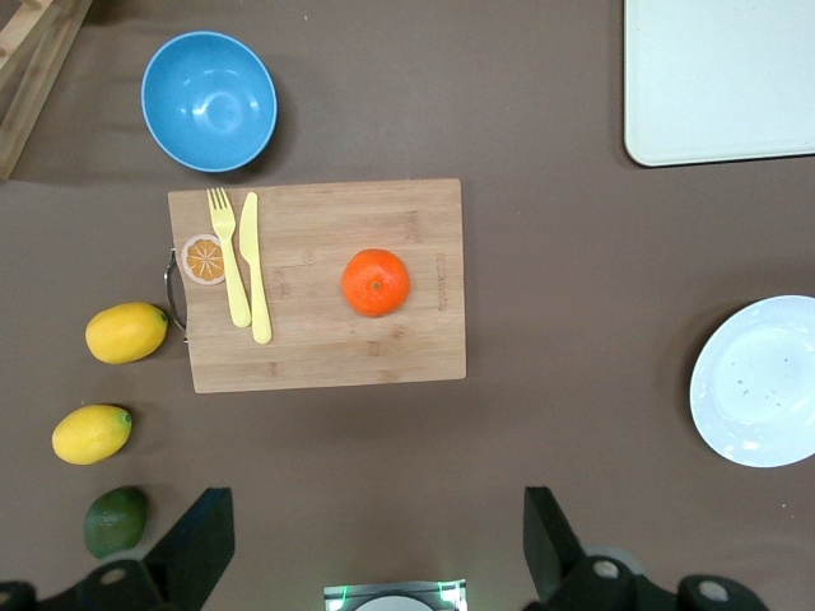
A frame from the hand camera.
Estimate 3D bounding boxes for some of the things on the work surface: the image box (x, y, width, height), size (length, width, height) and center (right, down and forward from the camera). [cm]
blue bowl: [141, 32, 137, 140]; [13.4, 12.7, 5.1]; [-20.6, -21.2, 53.0] cm
yellow lemon: [85, 302, 83, 62]; [7.7, 6.2, 5.7]; [-31.1, 2.7, 56.3] cm
yellow lemon: [52, 405, 79, 60]; [7.4, 6.2, 5.8]; [-36.4, 14.5, 58.0] cm

